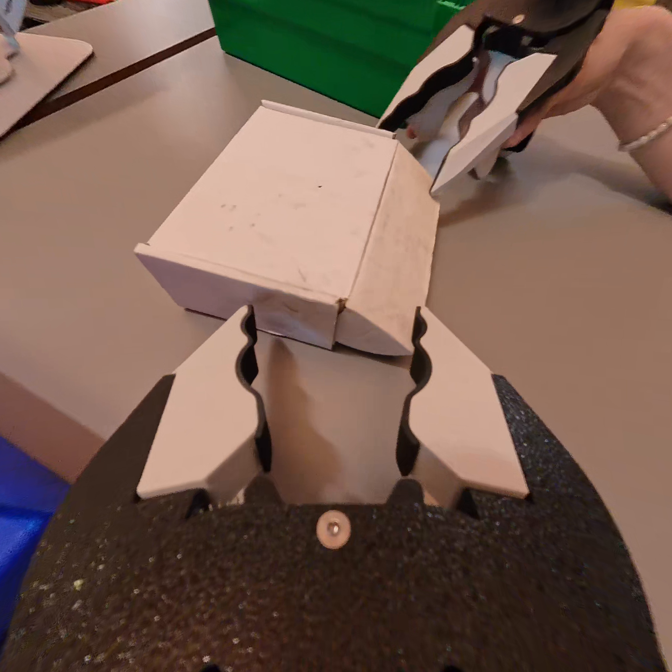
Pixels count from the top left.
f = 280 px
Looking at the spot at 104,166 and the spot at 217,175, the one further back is the spot at 104,166.
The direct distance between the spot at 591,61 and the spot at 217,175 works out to 27.8 centimeters.
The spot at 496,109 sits 18.7 centimeters from the camera.
